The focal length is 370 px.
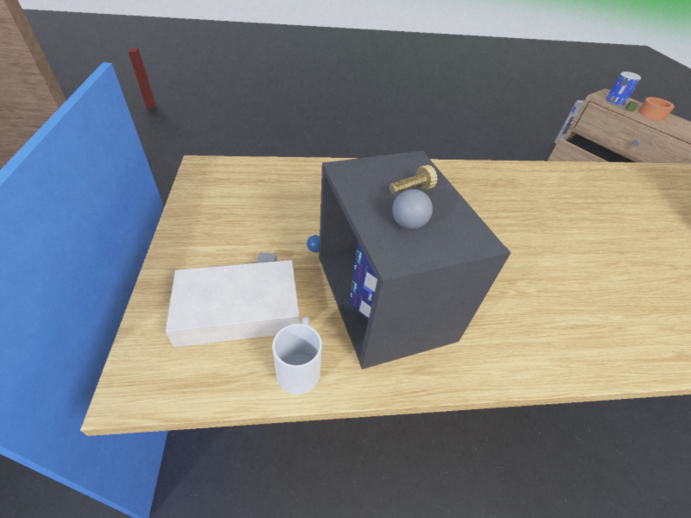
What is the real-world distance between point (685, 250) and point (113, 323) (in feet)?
4.693

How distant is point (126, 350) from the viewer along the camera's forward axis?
0.639 metres

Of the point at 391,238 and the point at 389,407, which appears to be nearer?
the point at 391,238

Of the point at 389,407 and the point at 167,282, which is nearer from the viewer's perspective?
the point at 389,407

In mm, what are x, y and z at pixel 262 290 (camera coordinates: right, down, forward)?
(-155, 59, 682)

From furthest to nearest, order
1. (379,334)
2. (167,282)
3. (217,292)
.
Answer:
(167,282) → (217,292) → (379,334)

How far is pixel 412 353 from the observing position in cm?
66.9

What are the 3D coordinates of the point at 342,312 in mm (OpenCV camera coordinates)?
(-6, 103, 711)

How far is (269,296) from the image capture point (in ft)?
2.212

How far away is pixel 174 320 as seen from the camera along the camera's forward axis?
0.625 meters

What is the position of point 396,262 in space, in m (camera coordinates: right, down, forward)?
(0.069, 0.005, 0.492)

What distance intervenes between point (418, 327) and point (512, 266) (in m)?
0.381

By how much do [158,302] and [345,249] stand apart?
1.277ft

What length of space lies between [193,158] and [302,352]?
70.5 centimetres

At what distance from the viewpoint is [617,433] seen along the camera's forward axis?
1305 mm

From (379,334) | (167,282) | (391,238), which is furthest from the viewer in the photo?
(167,282)

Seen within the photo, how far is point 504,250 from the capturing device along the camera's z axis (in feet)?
1.717

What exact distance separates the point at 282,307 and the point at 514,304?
485 mm

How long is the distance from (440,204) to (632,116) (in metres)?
1.426

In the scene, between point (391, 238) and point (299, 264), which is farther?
point (299, 264)

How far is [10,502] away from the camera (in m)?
1.040

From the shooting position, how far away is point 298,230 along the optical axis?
880 millimetres

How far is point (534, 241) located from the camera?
3.011ft
